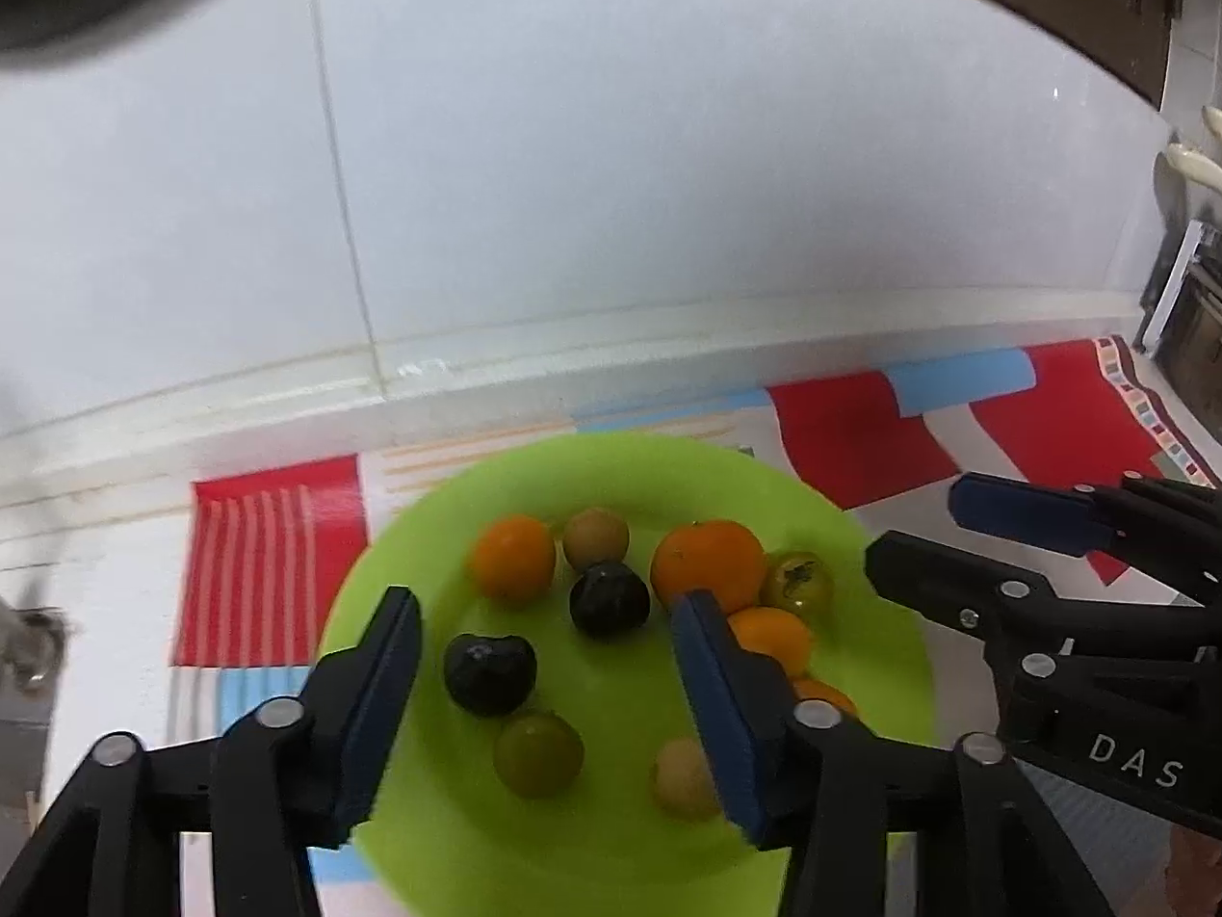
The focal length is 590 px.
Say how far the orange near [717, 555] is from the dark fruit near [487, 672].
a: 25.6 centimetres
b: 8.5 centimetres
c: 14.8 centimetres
b
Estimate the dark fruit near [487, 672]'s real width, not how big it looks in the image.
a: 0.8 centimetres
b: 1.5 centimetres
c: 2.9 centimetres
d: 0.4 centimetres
c
